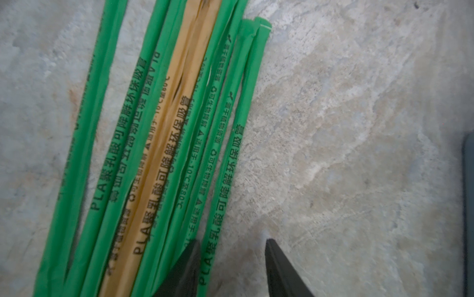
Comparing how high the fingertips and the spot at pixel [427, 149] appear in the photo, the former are lower.
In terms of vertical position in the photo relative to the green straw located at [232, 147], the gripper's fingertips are further down.
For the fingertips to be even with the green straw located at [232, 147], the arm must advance 1.2 inches.
